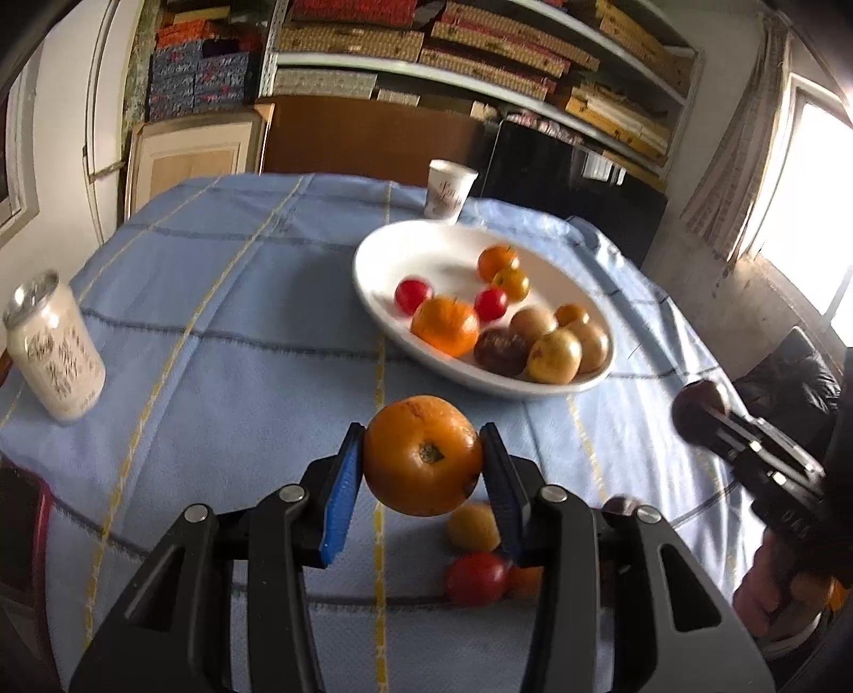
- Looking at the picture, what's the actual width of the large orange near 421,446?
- 40 mm
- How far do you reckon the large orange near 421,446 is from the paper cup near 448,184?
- 419 mm
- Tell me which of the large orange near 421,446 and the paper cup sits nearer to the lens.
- The large orange
